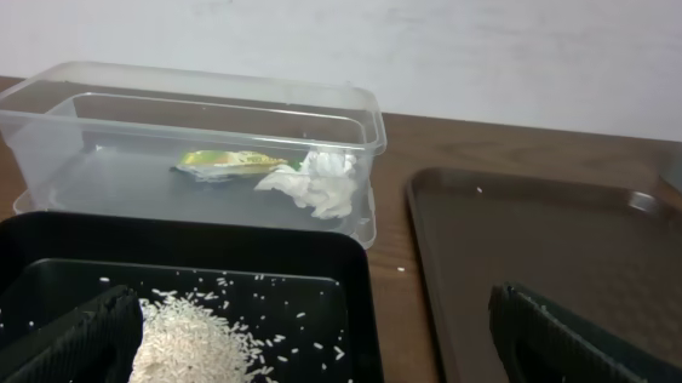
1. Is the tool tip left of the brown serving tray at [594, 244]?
Yes.
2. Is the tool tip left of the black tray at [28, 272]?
No.
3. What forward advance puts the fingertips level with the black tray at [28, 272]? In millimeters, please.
160 mm.
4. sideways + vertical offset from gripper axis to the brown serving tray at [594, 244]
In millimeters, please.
Right: 276 mm / down: 166 mm.
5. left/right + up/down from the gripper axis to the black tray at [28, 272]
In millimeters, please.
Left: 217 mm / down: 131 mm.
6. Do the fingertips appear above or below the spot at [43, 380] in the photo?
Above.
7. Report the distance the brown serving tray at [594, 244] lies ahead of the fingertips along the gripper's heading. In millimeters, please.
240 mm.
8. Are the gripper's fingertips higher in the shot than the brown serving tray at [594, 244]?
No.
